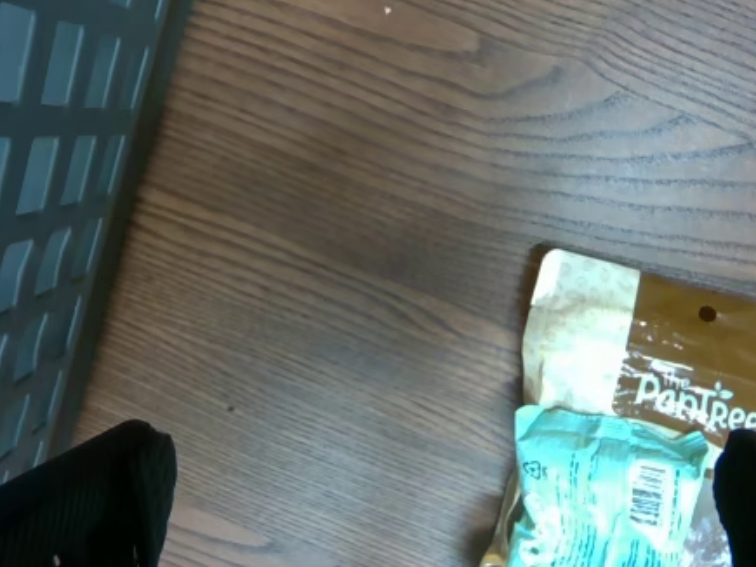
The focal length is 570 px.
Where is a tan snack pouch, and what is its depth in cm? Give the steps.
Position in the image: (656, 350)
Edges: (667, 429), (706, 290)
Apparent span = √((706 - 667)² + (429 - 290)²) = 144 px
Physical span ≈ 6.4 cm
Depth = focal length · physical span / apparent span = 570 · 6.4 / 144 = 25.3 cm
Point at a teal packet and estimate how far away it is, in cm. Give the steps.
Position in the image: (610, 477)
Edges: (520, 485), (697, 494)
Apparent span = √((697 - 520)² + (494 - 485)²) = 177 px
Physical span ≈ 7.4 cm
Depth = focal length · physical span / apparent span = 570 · 7.4 / 177 = 23.8 cm
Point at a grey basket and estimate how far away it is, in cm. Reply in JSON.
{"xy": [23, 37], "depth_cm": 15.0}
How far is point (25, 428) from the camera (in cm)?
23.2
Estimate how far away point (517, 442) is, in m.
0.255
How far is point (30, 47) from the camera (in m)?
0.153
